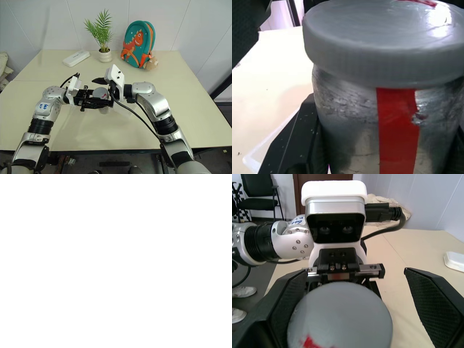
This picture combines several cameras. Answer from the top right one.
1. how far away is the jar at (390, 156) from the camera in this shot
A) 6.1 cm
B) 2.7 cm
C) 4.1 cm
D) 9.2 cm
A)
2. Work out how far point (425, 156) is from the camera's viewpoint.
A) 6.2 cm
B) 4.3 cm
A)
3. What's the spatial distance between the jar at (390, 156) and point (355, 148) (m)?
0.010 m
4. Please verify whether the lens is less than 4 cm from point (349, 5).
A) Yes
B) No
B)
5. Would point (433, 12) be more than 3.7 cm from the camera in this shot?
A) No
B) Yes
B)
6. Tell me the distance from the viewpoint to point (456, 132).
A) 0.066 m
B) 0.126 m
A)
